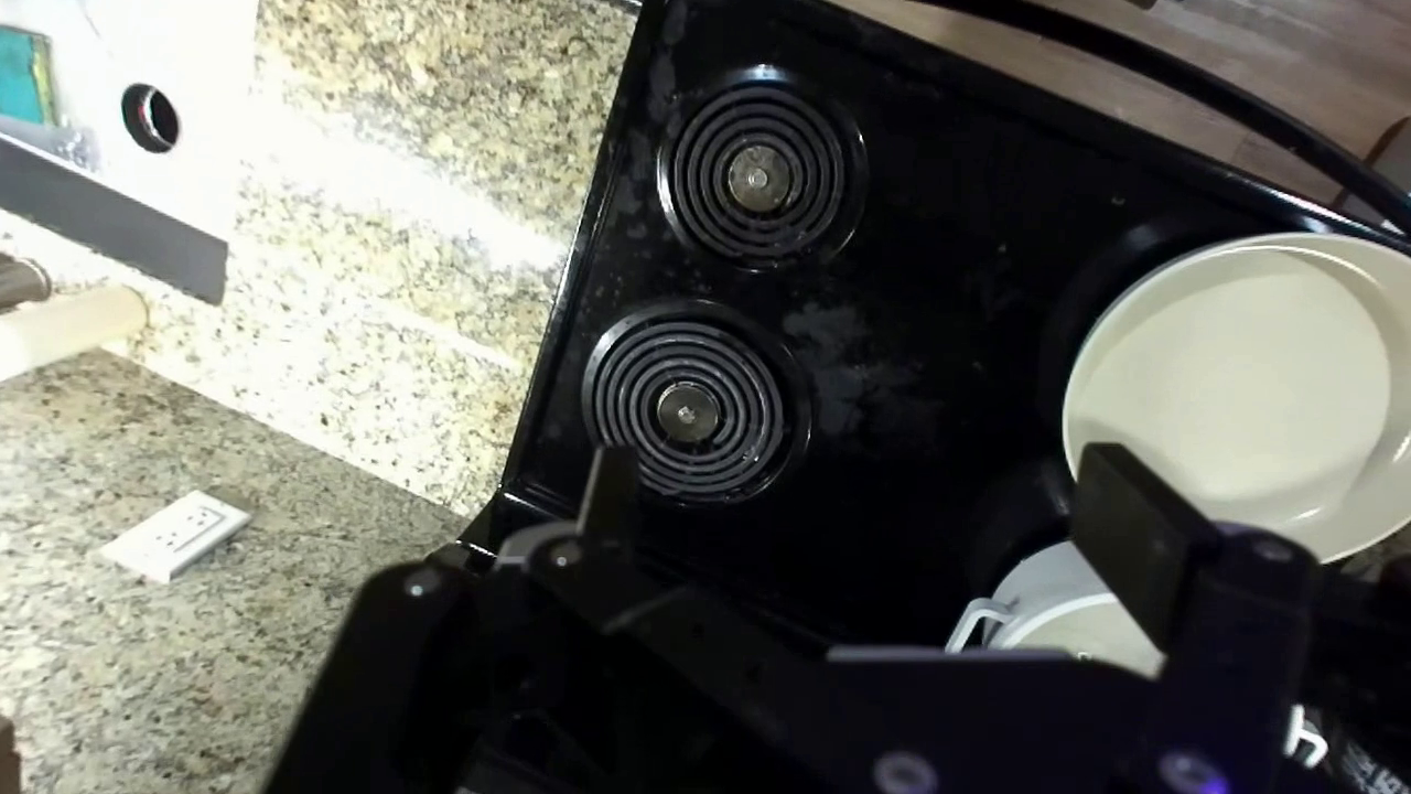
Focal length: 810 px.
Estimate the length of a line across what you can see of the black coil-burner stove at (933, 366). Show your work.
Physical span: about 55.5 cm
Edges: (842, 638), (1027, 86)
Span in pixels = sqrt((1027 - 842)^2 + (638 - 86)^2) = 582 px
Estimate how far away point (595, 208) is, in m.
0.745
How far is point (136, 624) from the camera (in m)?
0.657
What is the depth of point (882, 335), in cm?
73.6
